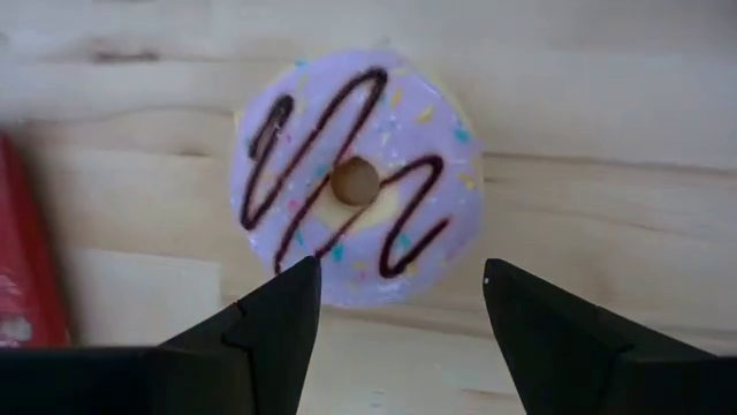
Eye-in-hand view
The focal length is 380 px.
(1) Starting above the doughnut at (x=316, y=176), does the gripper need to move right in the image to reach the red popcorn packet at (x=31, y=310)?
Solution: No.
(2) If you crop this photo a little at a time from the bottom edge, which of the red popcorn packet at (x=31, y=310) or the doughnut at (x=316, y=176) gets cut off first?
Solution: The red popcorn packet.
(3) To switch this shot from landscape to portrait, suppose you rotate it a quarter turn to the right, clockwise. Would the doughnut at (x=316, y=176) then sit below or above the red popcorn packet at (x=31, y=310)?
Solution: Below.
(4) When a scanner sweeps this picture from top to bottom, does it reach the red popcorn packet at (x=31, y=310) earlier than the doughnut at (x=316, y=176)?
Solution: No.
